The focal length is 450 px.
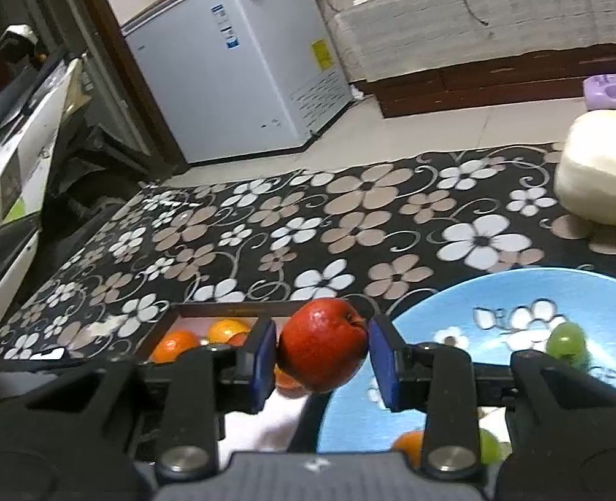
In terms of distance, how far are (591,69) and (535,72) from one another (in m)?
0.22

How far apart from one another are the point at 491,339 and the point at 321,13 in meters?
2.17

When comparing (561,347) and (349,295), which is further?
(349,295)

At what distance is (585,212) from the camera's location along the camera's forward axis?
0.970 feet

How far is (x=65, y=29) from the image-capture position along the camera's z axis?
6.670ft

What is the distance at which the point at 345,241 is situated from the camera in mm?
444

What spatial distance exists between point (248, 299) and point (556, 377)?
367 millimetres

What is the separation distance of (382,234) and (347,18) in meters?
1.53

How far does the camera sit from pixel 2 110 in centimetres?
102.0

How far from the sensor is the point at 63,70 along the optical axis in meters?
1.17

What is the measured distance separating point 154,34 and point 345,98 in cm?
101.1

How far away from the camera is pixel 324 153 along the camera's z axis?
1866 millimetres

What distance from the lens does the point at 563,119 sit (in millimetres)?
1327

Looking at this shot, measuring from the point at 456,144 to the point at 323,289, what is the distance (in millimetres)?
1263

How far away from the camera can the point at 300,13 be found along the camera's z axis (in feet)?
6.26

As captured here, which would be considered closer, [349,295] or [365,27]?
[349,295]

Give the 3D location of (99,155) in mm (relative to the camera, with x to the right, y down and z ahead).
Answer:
(-681, -299, 1357)

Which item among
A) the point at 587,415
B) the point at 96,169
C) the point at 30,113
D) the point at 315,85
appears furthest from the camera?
the point at 315,85

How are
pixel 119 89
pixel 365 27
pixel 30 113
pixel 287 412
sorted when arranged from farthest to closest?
1. pixel 119 89
2. pixel 365 27
3. pixel 30 113
4. pixel 287 412

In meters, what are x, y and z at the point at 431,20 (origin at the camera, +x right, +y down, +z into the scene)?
(0.457, -0.844, 1.492)

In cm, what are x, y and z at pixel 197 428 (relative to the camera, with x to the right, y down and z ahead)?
(-1.7, 2.8, 6.7)

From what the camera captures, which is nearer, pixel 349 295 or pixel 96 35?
pixel 349 295

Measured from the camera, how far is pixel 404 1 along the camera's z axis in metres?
1.49
